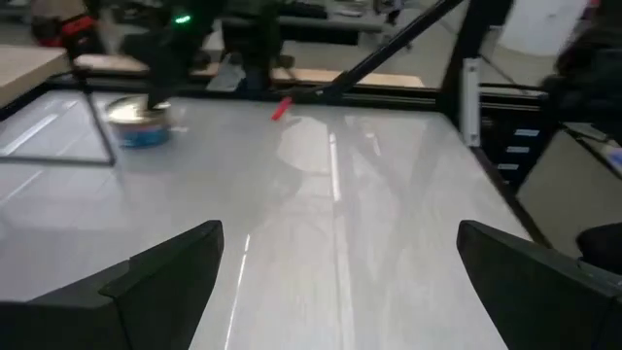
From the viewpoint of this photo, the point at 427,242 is 35.4 centimeters away.
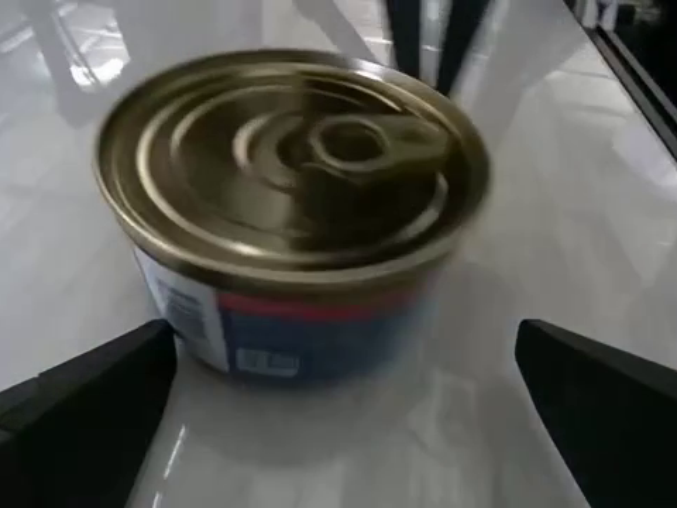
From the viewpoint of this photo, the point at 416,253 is 8.1 centimeters away.
